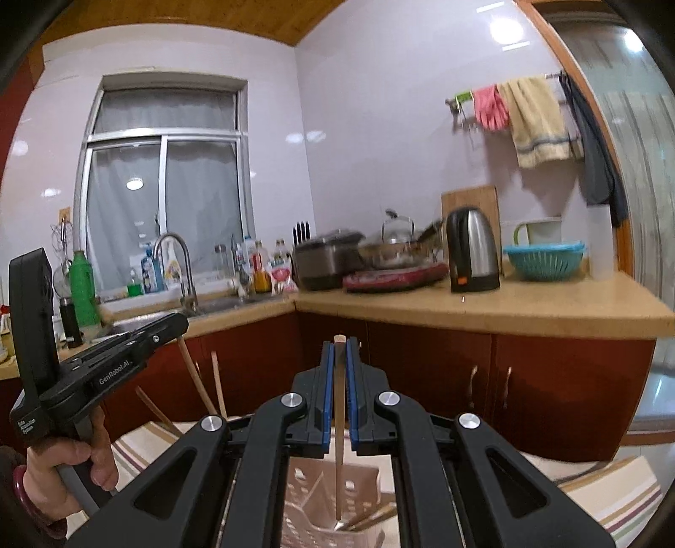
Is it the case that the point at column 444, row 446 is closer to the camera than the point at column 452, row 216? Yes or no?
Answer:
Yes.
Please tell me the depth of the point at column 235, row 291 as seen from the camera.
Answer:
Approximately 1311 millimeters.
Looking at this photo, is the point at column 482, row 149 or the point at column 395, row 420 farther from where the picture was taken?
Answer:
The point at column 482, row 149.
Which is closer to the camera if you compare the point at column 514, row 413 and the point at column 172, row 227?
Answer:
The point at column 514, row 413.
